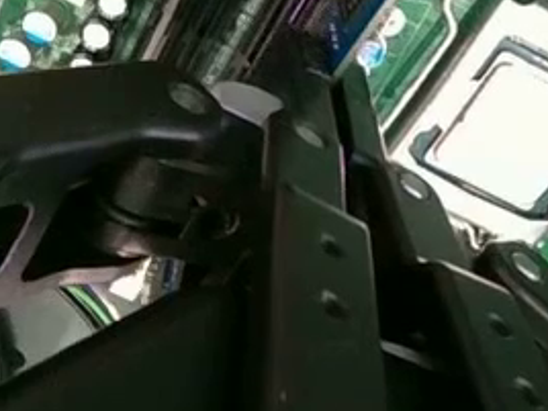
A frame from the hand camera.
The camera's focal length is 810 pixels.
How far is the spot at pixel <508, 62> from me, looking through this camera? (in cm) 17.7 cm
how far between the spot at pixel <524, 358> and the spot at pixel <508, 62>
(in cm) 9.9 cm
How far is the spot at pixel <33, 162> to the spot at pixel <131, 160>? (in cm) 1.9 cm
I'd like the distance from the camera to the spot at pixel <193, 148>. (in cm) 11.2 cm
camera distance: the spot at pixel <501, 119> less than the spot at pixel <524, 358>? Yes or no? no
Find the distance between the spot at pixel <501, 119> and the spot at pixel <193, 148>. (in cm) 9.7 cm
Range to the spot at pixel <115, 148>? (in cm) 10.5 cm
